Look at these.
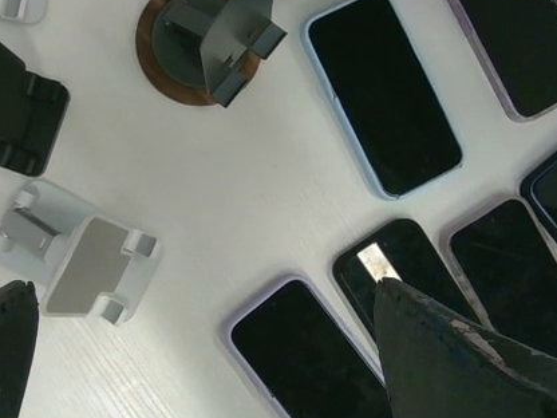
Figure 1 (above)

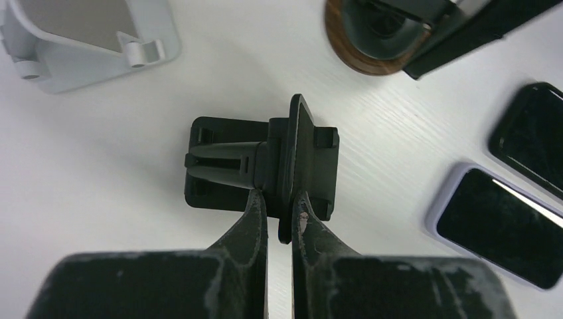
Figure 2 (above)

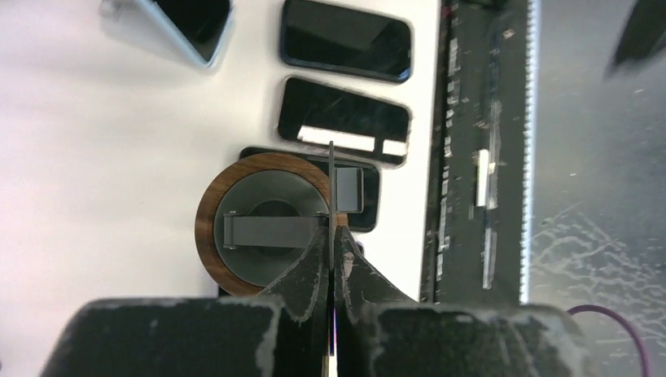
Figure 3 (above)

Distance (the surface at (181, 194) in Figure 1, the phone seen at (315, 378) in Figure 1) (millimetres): 165
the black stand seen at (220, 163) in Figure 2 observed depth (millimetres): 182
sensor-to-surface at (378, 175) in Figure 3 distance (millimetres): 382
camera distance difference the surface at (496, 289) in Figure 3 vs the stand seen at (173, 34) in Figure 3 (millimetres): 145
